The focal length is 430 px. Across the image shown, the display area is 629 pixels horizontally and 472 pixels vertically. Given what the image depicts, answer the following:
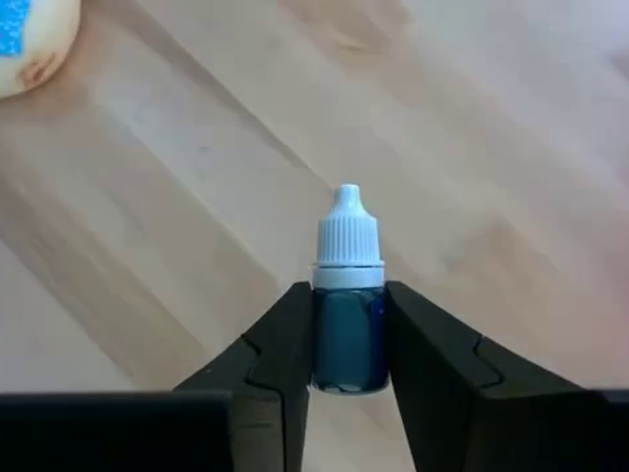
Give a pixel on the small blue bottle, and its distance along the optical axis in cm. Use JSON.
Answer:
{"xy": [349, 308], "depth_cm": 9.6}

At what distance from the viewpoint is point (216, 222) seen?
0.19 m

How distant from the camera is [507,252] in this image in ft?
0.60

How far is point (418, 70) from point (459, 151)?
0.04 metres

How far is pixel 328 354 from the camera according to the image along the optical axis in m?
0.10

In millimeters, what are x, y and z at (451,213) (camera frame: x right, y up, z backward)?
(60, 10, -188)

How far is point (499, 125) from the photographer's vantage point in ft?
0.63

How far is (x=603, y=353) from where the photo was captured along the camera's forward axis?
0.583 ft

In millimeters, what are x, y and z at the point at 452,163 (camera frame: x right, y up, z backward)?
(62, 33, -190)

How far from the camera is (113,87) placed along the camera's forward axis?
8.00 inches

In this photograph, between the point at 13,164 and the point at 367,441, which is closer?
the point at 367,441

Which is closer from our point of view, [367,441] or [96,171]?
[367,441]

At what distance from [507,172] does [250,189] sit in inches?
4.53

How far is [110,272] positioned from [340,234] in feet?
0.45

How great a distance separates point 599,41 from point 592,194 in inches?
2.83

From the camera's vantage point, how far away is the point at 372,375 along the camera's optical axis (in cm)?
9.5

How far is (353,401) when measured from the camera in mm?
181
